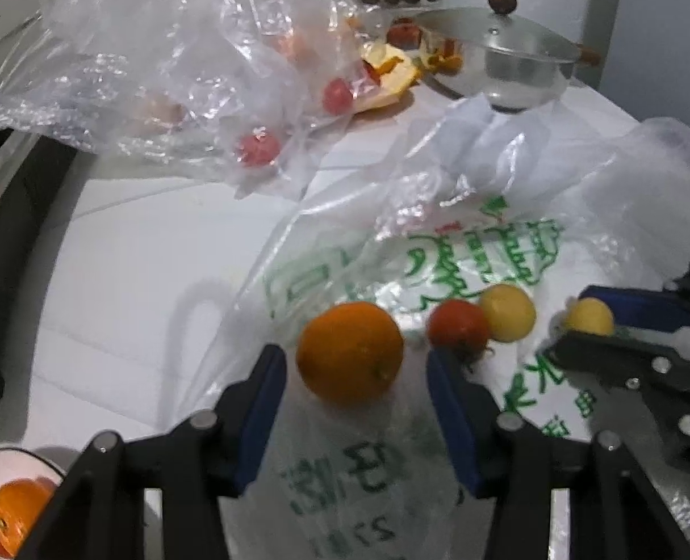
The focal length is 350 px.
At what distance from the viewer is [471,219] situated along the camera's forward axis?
160 millimetres

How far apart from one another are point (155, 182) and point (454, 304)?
9.50 inches

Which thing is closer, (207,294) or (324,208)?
(324,208)

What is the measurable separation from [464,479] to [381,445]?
0.201 ft

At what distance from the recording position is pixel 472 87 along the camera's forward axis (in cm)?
26.1

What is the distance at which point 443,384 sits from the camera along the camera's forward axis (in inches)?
3.93

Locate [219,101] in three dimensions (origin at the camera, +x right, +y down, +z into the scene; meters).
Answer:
(-0.081, -0.114, 0.191)

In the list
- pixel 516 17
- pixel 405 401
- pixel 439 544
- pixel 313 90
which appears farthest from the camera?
pixel 516 17

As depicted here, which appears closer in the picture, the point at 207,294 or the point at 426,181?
the point at 426,181

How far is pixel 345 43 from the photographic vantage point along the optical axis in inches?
8.65

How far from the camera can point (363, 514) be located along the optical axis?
0.113 metres

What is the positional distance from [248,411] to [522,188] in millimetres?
145

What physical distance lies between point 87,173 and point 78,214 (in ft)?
0.239

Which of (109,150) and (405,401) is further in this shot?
(109,150)

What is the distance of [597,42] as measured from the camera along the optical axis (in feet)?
1.748

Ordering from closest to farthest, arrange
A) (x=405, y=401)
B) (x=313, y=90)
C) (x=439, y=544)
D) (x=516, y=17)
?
1. (x=439, y=544)
2. (x=405, y=401)
3. (x=313, y=90)
4. (x=516, y=17)

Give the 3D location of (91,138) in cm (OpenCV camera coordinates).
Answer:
(-20.4, -11.1, 20.6)

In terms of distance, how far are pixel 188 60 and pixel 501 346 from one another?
0.794ft

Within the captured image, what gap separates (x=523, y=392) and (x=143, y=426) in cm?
17.8

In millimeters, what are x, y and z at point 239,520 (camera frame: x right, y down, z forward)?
(-43, 98, 112)

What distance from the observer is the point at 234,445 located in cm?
7.2

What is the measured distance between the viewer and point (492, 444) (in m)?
0.072

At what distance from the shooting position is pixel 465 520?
0.107m
